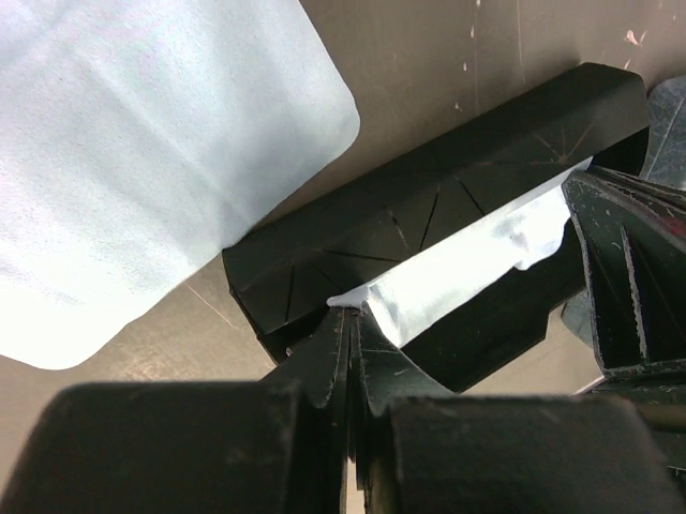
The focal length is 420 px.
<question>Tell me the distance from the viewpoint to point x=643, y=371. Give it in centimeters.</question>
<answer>14</answer>
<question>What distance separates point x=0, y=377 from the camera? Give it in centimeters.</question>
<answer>14</answer>
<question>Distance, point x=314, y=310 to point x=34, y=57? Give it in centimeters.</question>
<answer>10</answer>
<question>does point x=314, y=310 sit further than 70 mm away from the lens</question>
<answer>yep</answer>
